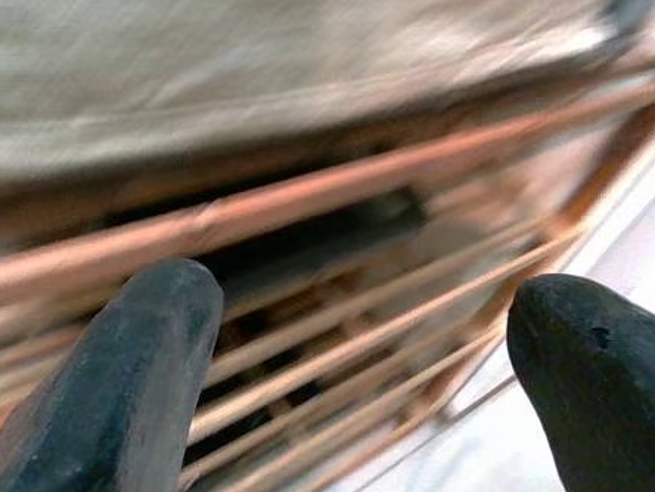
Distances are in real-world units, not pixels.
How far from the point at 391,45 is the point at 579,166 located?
41.9cm

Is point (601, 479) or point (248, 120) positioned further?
point (248, 120)

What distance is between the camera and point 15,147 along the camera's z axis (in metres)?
0.162

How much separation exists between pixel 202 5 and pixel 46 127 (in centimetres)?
5.6

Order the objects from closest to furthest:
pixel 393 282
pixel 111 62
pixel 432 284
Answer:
pixel 111 62
pixel 393 282
pixel 432 284

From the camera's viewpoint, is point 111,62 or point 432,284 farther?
point 432,284

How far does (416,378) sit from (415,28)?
0.521m

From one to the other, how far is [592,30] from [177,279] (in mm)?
332

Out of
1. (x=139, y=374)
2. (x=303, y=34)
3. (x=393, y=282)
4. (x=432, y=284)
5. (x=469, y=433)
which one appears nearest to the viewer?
(x=139, y=374)

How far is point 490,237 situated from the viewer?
0.590m

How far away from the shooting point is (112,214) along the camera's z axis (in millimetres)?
215

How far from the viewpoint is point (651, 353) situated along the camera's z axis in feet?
0.229

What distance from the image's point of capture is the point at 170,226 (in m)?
0.205

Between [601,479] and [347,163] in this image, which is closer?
[601,479]

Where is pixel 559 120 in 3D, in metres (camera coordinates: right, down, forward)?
(0.142, -0.076, 0.357)

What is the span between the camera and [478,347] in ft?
2.500

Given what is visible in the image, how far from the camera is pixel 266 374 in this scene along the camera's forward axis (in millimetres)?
427

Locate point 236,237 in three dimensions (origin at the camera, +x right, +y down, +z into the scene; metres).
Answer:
(-0.035, -0.003, 0.227)

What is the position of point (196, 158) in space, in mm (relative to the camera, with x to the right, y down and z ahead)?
(-48, -32, 213)

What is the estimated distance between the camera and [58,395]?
6.1 centimetres

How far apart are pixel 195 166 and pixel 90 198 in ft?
0.130

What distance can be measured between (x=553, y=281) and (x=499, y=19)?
207 millimetres

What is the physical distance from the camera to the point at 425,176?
0.296 metres
